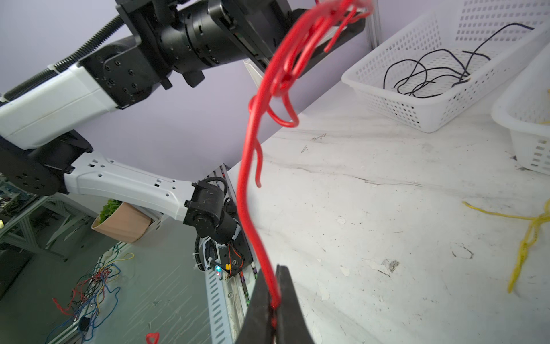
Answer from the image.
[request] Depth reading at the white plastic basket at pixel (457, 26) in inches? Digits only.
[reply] 19.5
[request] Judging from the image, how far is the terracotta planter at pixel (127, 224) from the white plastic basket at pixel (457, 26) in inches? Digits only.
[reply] 43.0
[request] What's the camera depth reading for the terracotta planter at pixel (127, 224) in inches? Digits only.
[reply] 25.1
